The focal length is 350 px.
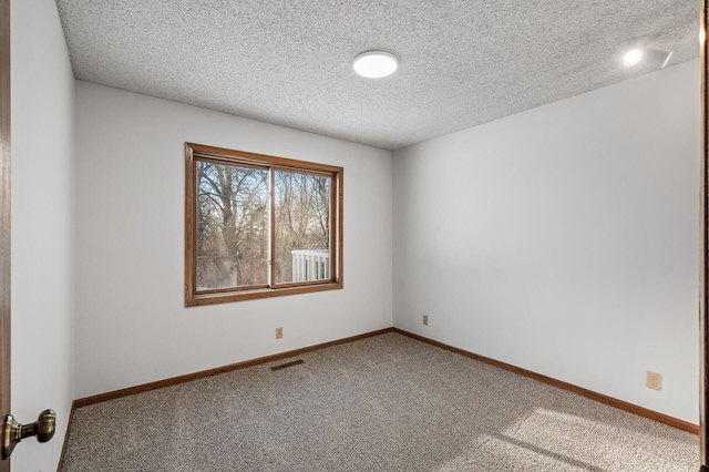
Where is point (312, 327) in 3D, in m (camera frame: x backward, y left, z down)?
(-3.91, 0.46, 1.02)

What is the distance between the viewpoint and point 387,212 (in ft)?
15.3

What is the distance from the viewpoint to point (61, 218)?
77.5 inches

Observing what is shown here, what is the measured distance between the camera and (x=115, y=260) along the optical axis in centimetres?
275

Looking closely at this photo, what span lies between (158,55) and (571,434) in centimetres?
360

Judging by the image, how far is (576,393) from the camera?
284cm

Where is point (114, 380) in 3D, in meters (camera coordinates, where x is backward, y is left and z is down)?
(-2.73, 1.86, 1.12)

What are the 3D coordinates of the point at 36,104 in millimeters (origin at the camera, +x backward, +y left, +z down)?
(-1291, 1168, -481)

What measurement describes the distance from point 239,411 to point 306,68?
98.1 inches

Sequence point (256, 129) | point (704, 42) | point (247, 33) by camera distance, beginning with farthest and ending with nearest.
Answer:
point (256, 129) → point (247, 33) → point (704, 42)

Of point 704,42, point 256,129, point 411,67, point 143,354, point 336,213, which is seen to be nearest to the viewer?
point 704,42

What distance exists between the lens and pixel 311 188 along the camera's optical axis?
407cm

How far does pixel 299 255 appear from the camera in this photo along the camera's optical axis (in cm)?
399

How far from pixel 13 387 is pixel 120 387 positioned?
2.09 meters

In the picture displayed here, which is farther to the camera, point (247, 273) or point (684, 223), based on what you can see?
point (247, 273)

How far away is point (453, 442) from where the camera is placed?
2.20 meters

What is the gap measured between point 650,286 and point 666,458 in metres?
1.07

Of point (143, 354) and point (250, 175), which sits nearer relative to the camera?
point (143, 354)

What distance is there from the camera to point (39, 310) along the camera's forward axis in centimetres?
137

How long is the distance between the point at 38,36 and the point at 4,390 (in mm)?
1399

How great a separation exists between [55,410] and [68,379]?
61 cm

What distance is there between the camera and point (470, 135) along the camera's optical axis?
3725mm

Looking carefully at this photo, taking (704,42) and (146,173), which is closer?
(704,42)
